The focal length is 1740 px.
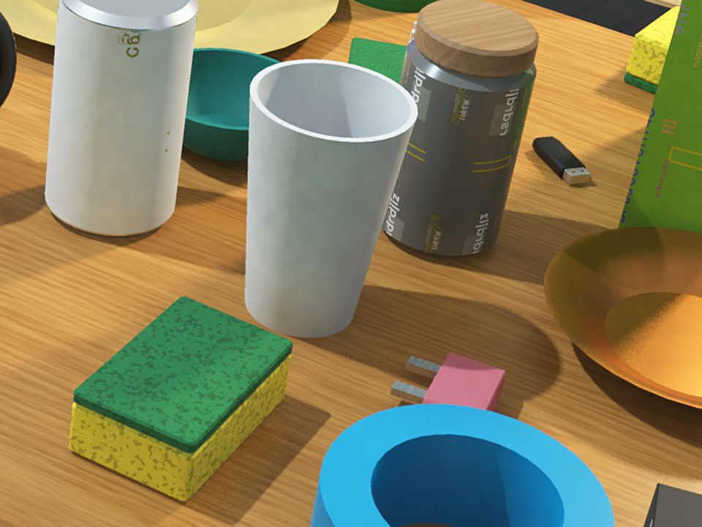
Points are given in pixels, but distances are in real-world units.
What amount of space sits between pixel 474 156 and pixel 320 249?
4.49 inches

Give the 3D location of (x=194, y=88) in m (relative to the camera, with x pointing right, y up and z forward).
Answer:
(-0.088, 0.099, 0.987)

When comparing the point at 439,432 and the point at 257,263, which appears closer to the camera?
the point at 439,432

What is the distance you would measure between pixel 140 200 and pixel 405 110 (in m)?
0.148

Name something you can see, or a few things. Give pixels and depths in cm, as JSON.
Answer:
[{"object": "cup", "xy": [319, 189], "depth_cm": 77.2}, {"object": "can", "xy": [118, 113], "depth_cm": 83.0}]

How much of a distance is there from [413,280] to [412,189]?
4.6cm

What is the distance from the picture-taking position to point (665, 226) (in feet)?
3.061

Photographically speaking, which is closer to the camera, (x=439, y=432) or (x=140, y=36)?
(x=439, y=432)

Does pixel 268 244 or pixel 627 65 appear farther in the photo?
pixel 627 65

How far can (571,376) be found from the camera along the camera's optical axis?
83.4 centimetres

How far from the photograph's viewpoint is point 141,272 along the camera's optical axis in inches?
33.53

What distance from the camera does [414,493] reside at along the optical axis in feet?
2.352

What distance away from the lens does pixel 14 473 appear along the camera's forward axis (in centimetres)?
71.6

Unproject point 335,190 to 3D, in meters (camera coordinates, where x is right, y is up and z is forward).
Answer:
(-0.007, 0.032, 0.773)

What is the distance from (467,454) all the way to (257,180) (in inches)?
6.57

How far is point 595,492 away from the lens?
0.686 metres

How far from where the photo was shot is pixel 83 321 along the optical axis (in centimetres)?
81.0

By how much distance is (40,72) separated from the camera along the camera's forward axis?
100.6 centimetres
